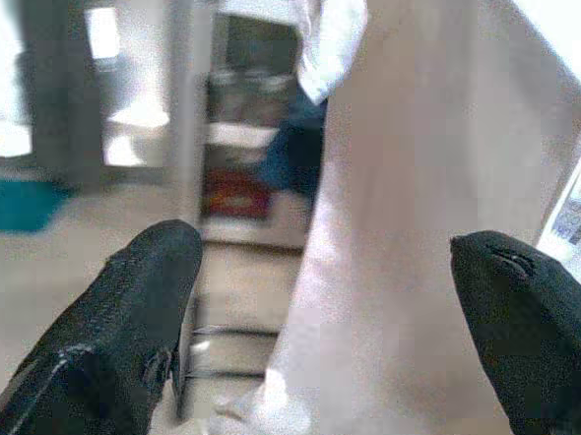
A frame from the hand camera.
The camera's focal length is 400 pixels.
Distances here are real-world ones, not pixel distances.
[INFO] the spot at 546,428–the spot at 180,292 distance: 6.8 cm
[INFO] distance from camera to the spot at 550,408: 6.8 cm
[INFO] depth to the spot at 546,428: 6.9 cm
